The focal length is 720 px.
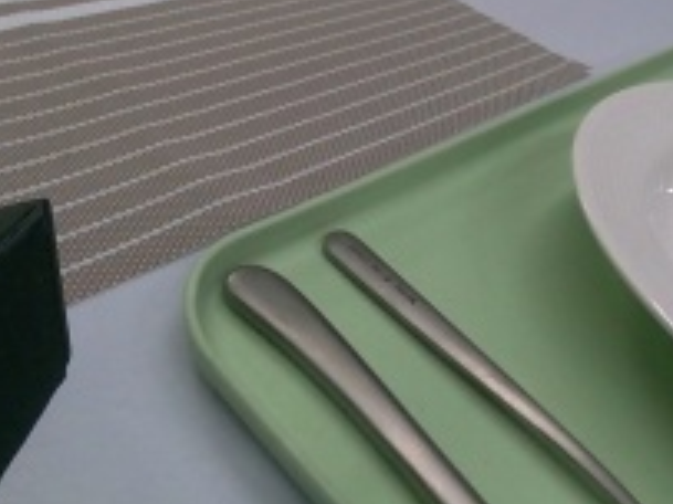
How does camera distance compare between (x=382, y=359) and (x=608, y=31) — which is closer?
(x=382, y=359)

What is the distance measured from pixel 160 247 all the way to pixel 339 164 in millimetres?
80

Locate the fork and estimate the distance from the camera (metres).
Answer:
(505, 396), 0.195 metres

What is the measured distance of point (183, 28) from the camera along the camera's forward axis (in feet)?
1.063

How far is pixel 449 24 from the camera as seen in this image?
1.260 feet

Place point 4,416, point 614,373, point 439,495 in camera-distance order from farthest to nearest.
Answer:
point 614,373 > point 439,495 > point 4,416

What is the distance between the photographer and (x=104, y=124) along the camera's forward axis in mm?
260

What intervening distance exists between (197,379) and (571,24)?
13.19 inches

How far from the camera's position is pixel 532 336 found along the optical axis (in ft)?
0.718

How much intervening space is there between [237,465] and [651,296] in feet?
0.375

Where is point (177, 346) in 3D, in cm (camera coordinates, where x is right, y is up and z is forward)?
(-4.3, -2.5, 19.5)

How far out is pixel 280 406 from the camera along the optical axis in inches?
7.22

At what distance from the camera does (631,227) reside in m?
0.224

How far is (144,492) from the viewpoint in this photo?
0.165 meters

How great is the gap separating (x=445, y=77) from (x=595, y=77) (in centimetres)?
7.1

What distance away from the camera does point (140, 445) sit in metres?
0.172

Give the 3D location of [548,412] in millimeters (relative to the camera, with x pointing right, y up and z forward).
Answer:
(56, -42, 193)

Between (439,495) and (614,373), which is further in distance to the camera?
(614,373)

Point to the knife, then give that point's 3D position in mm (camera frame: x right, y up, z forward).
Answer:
(369, 419), at (8, -41, 180)
